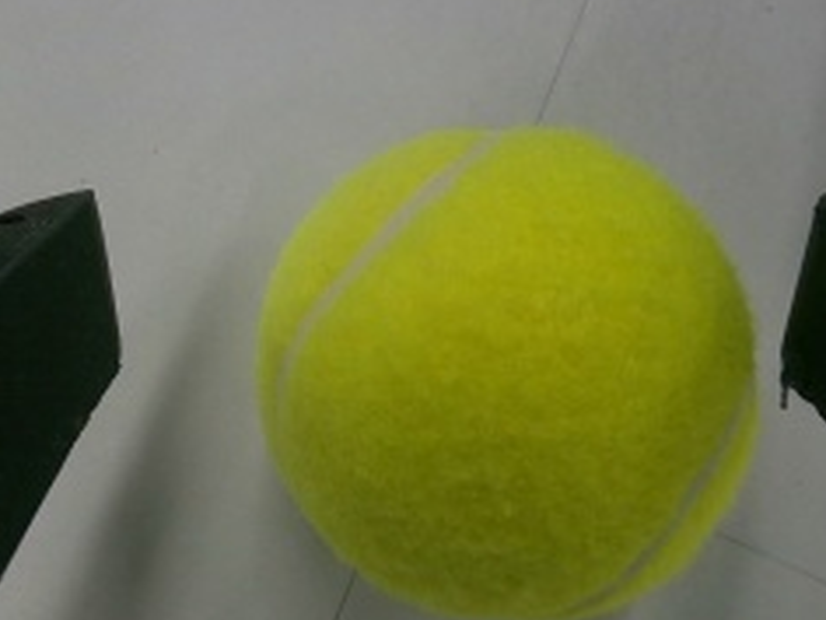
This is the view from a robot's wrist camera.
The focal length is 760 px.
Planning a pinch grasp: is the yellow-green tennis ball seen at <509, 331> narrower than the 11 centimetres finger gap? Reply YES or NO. YES.
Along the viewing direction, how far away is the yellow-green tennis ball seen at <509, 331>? 76 millimetres.
